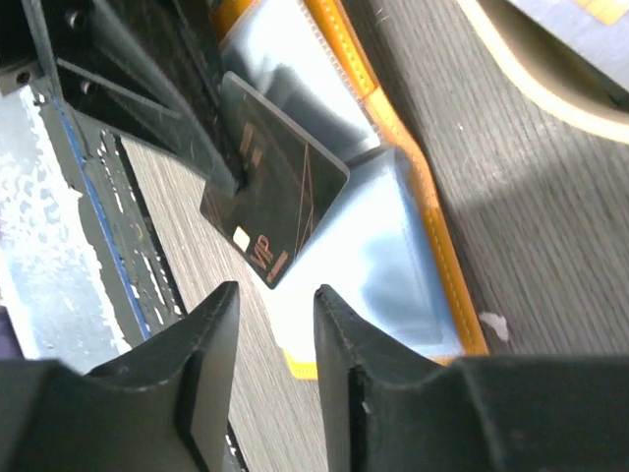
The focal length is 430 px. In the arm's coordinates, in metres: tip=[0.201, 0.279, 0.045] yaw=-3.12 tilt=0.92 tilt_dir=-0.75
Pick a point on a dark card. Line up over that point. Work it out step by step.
Dark card: pixel (264, 218)
Spot straight below the gripper: (317, 274)
Offset right in the image ≈ -0.018 m
Offset up in the image ≈ 0.021 m
Image right, in the arm's axes = (cos(yaw), sin(yaw)) = (cos(-3.12), sin(-3.12)) = (-1.000, -0.022)
Image up, in the arm's axes = (-sin(yaw), cos(yaw)) = (0.022, -1.000)
Move = offset right × image right + offset up × image up = -0.018 × (-1.000, -0.022) + 0.021 × (0.022, -1.000) = (0.018, -0.021) m
Goal = tip + move = (0.201, 0.279) + (0.018, -0.021) = (0.219, 0.258) m
Length of the move = √(0.018² + (-0.021)²) = 0.028 m
Lined up before the move (within 0.02 m)? 0.028 ≥ 0.02, so no
